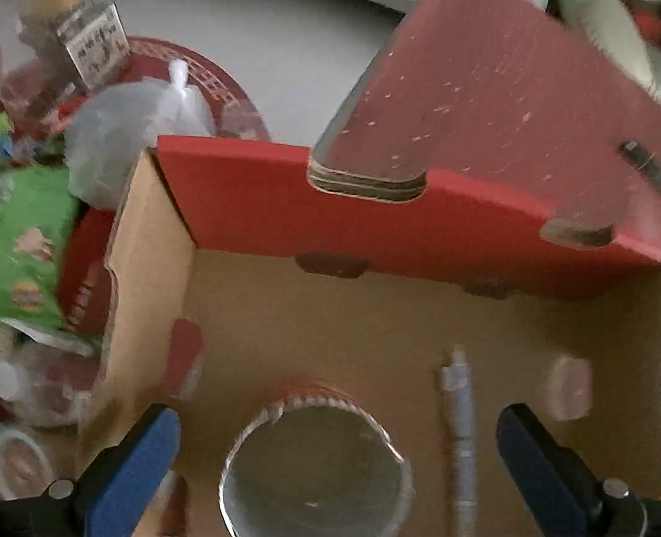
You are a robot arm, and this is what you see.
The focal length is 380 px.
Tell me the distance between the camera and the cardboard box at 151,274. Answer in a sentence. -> The cardboard box at 151,274 has a depth from the camera of 0.131 m.
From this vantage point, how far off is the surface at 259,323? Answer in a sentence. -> The z-distance from the camera to the surface at 259,323 is 0.188 m.
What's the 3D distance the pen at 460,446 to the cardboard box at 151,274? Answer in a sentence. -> The segment joining the pen at 460,446 and the cardboard box at 151,274 has a length of 0.168 m.
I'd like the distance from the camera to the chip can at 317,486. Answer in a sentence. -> From the viewpoint of this photo, the chip can at 317,486 is 0.162 m away.
